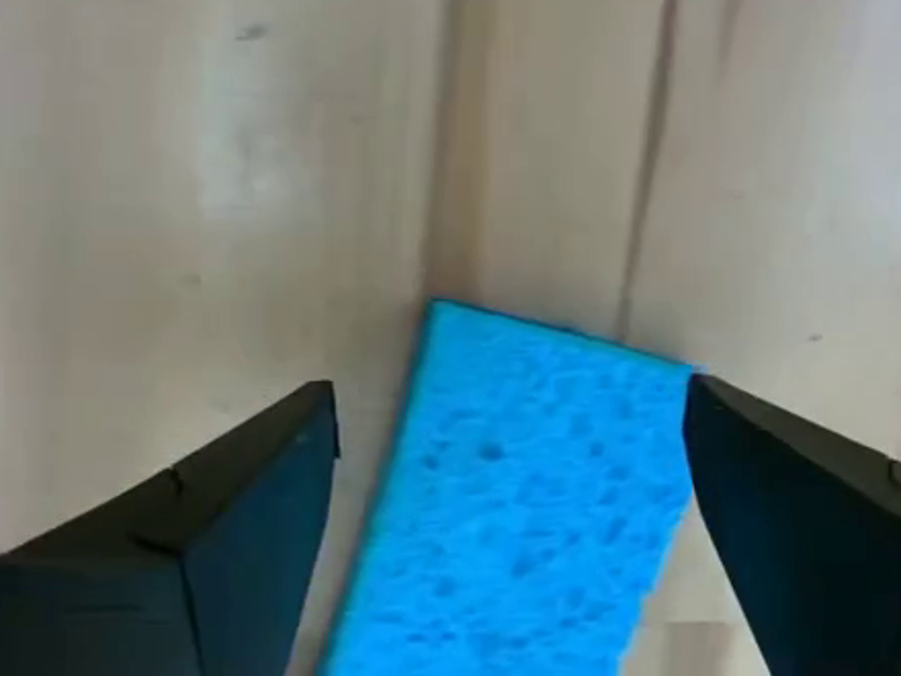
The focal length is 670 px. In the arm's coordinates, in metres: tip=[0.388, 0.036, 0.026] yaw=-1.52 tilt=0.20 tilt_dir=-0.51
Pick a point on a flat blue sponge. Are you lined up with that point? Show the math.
Flat blue sponge: pixel (515, 494)
Spot straight below the gripper: (497, 369)
Offset right in the image ~ 0.005 m
Offset up in the image ~ -0.027 m
Image right, in the arm's axes = (cos(yaw), sin(yaw)) = (cos(-1.52), sin(-1.52)) = (0.051, -0.999)
Image up, in the arm's axes = (-sin(yaw), cos(yaw)) = (0.999, 0.051)
Move = offset right * image right + offset up * image up = 0.005 * (0.051, -0.999) + (-0.027) * (0.999, 0.051) = (-0.027, -0.006) m
Goal = tip + move = (0.388, 0.036) + (-0.027, -0.006) = (0.361, 0.030) m
Length of the move = sqrt((-0.027)**2 + (-0.006)**2) = 0.028 m
Lined up (within 0.02 m)? 0.028 >= 0.02, so no
